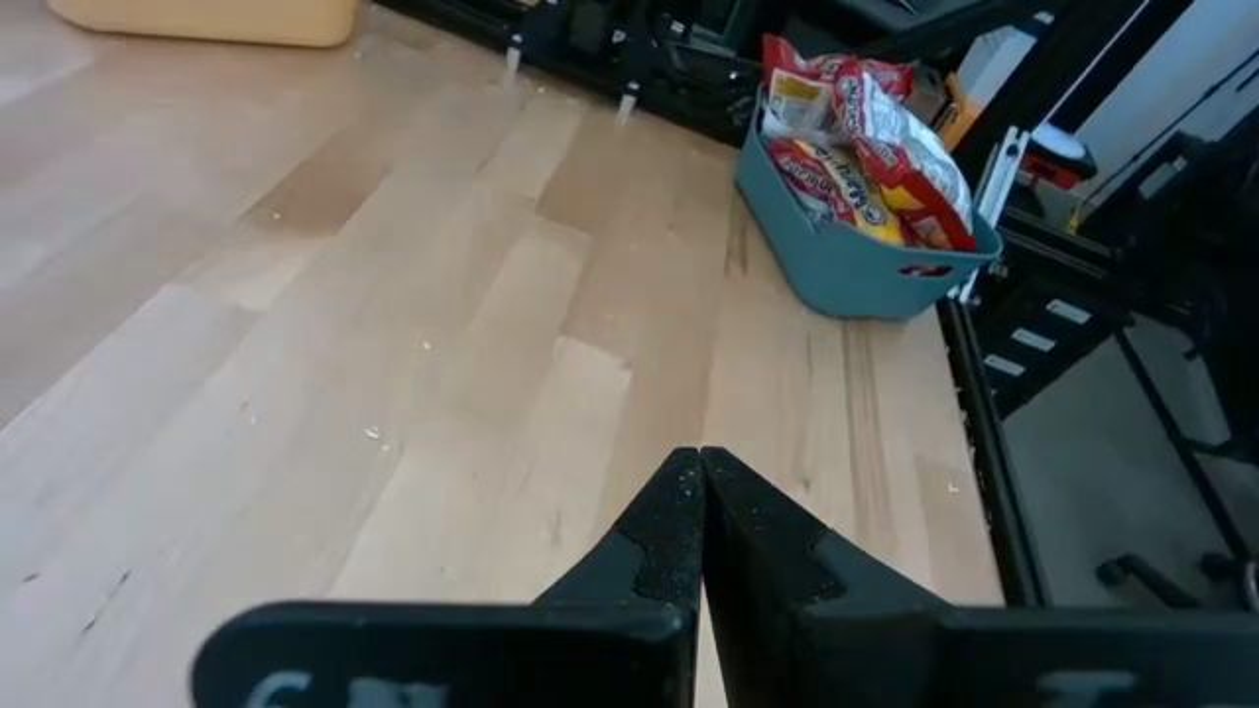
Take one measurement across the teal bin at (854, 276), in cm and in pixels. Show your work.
True size: about 17.3 cm
Edge pixels: (744, 197), (952, 286)
Size in the image = sqrt((952 - 744)^2 + (286 - 197)^2) = 226 px
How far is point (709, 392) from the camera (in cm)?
38.0
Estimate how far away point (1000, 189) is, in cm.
53.8
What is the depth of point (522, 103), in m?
0.526
